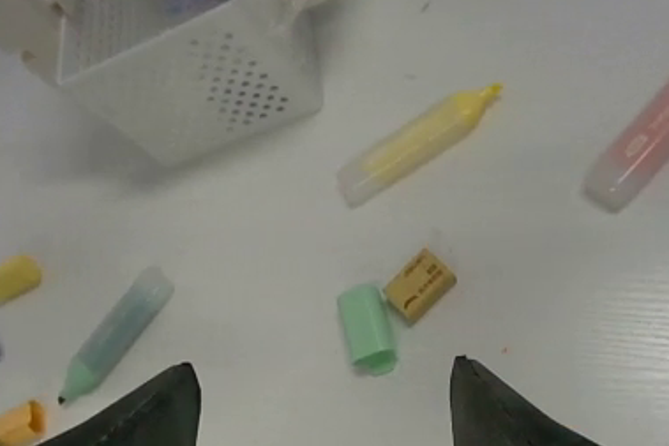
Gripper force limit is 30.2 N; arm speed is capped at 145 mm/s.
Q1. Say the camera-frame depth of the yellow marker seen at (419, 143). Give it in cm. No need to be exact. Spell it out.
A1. thirty-eight centimetres

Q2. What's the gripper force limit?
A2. 30.2 N

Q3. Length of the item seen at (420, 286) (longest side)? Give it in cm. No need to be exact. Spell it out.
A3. three centimetres

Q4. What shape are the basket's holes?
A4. Small and round

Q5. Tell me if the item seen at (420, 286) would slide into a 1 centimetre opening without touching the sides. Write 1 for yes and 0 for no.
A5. 0

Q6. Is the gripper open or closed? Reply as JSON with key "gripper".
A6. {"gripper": "open"}

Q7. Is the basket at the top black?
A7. No, it's white.

